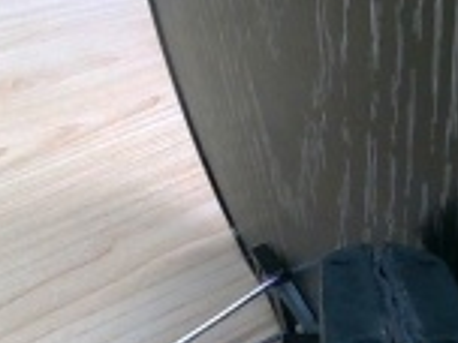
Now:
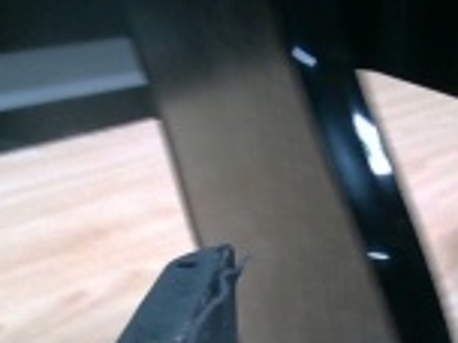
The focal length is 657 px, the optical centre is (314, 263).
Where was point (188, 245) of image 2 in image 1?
[133, 96]
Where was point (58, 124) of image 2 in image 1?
out of view
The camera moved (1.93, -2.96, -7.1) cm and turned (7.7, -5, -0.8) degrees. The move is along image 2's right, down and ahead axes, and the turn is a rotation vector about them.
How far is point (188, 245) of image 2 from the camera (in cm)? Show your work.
Same point in image 1: (133, 96)
Lens distortion: small
Without the rotation = (133, 96) rotated by (-7.7, 5, 0.8) degrees = (199, 188)
Shift in y = 188 − 245 = -57 px
Pixels from centre = 188 − 263 = -75 px
Depth = (focal length × move down − pixels from centre × move ahead) ÷ shift = (657 × (-2.96) − (-75) × (-7.1)) ÷ (-57) = (-1944.72 − 532.5) ÷ (-57) = -2477.22 ÷ (-57) = 43.5 cm
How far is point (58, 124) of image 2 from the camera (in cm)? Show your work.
Same point in image 1: out of view, so can't triangulate
Depth ≈ 213.3 cm
